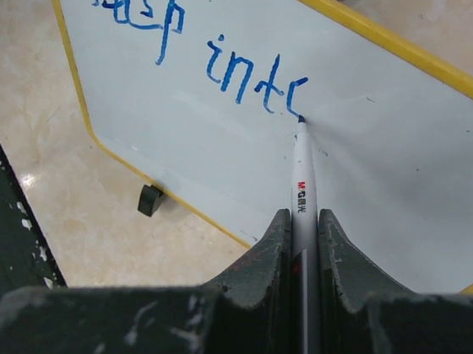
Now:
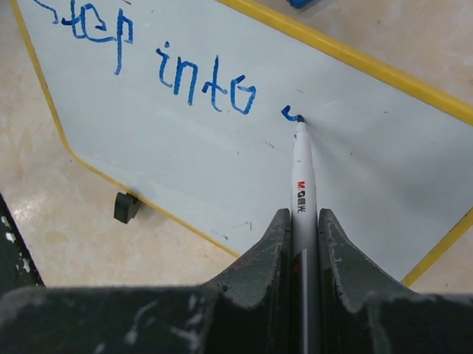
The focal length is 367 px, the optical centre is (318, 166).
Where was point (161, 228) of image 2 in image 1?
[185, 222]
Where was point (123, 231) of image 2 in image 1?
[145, 223]
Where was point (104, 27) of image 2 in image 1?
[150, 13]
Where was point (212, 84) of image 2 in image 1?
[267, 84]
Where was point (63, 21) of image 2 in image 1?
[104, 4]
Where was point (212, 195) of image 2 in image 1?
[249, 194]
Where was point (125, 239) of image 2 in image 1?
[146, 232]
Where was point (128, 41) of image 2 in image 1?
[177, 31]
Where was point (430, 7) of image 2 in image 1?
out of view
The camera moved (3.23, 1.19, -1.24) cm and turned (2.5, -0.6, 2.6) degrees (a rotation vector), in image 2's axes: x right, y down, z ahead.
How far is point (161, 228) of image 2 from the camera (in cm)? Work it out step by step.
Same point in image 1: (185, 222)
Lens distortion: small
Corrected for the turn = (185, 222) rotated by (-2.5, 0.6, -2.6) degrees = (191, 244)
Parallax in x = 191 − 161 = 30 px
Pixels from centre = 191 − 318 = -127 px
Depth = (focal length × move right − pixels from centre × move ahead) / parallax = (367 × 3.23 − (-127) × (-1.24)) / 30 = (1185.41 − 157.48) / 30 = 1027.93 / 30 = 34.3 cm
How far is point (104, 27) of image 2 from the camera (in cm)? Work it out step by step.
Same point in image 1: (150, 13)
Lens distortion: small
Corrected for the turn = (150, 13) rotated by (-2.5, 0.6, -2.6) degrees = (151, 40)
Parallax in x = 151 − 104 = 47 px
Pixels from centre = 151 − 318 = -167 px
Depth = (focal length × move right − pixels from centre × move ahead) / parallax = (367 × 3.23 − (-167) × (-1.24)) / 47 = (1185.41 − 207.08) / 47 = 978.33 / 47 = 20.8 cm
